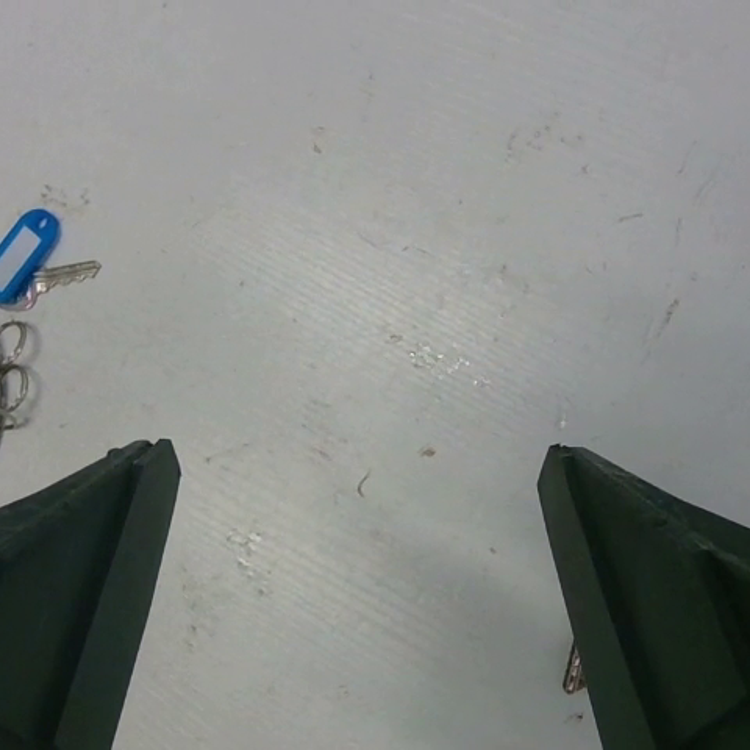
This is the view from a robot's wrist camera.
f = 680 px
the blue tag left or right of hand ... left
the key at (78, 272) left or right of hand ... left
forward reach from the gripper tips to the blue tag (cm) ... 15.8
